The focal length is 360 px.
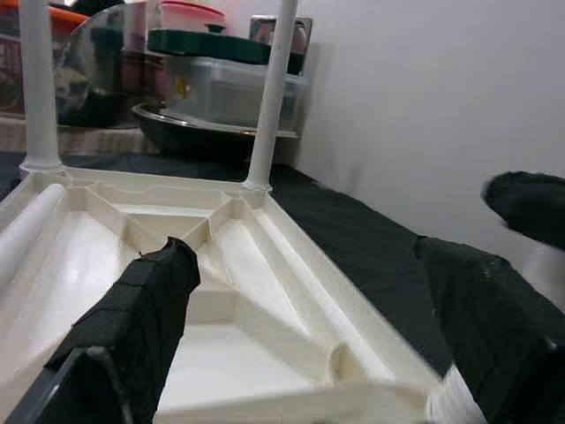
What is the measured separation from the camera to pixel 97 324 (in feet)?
0.204

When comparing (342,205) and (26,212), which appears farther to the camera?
(342,205)

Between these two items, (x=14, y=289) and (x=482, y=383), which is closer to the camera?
(x=482, y=383)

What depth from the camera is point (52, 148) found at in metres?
0.483

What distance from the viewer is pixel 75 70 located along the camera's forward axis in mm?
859

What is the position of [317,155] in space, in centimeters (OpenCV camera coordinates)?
(7.9, -13.6, 86.7)

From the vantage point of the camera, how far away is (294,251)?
43.8 centimetres

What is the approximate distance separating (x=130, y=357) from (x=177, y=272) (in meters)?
0.029

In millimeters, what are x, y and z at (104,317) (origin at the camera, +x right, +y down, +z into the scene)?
(-32, 19, 64)

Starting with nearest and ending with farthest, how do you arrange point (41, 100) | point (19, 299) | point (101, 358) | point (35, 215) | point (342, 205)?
point (101, 358)
point (19, 299)
point (35, 215)
point (41, 100)
point (342, 205)

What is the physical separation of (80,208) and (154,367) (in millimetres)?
443

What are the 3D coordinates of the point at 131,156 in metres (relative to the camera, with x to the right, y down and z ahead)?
(-0.305, -0.111, 0.712)

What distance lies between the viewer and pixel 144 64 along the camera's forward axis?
3.288 feet

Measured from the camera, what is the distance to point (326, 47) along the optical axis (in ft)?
2.695

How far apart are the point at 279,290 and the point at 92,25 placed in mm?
871

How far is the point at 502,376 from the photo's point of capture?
67 mm

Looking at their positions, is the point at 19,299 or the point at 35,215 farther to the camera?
the point at 35,215

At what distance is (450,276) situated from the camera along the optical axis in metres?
0.086

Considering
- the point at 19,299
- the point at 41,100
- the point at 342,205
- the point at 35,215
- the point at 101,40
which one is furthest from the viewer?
the point at 101,40

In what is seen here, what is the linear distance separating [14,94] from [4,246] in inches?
27.74

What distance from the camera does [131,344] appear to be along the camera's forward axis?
0.211 ft

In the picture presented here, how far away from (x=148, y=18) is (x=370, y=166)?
746 millimetres

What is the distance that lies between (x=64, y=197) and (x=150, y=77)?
69.5 centimetres
